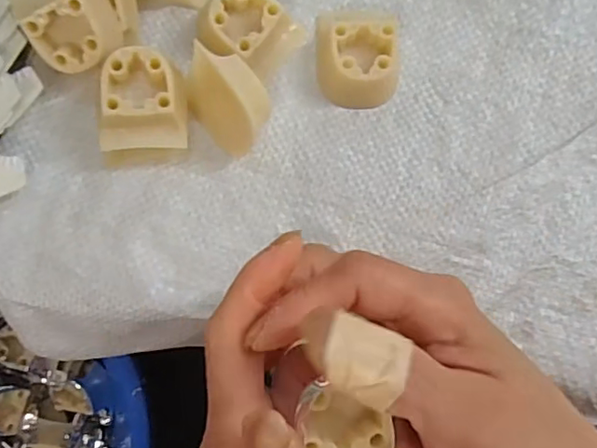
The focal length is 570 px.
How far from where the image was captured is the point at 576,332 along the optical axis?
26.8 cm

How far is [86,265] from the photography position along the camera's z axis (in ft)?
0.82

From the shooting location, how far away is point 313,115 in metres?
0.28

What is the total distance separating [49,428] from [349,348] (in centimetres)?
28.7

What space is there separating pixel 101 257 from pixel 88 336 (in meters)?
0.04

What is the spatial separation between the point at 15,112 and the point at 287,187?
126 millimetres

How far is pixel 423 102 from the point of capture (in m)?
0.28

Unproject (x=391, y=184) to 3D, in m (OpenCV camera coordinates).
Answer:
(0.042, -0.017, 0.272)

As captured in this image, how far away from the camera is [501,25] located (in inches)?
11.37

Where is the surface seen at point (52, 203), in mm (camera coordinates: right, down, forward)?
(-114, -9, 257)

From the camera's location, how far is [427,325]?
178mm

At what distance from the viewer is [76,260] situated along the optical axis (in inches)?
9.92

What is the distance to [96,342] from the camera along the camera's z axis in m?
0.27

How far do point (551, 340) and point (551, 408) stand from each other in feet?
0.31

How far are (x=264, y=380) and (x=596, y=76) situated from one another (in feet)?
0.72

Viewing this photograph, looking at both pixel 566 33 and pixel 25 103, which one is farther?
pixel 566 33

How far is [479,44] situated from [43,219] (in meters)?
0.22

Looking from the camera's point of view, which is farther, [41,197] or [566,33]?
[566,33]

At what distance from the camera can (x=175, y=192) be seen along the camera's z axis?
261 mm

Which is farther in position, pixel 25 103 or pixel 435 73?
pixel 435 73

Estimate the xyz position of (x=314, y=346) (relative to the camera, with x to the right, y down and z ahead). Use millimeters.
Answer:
(4, 34, 155)
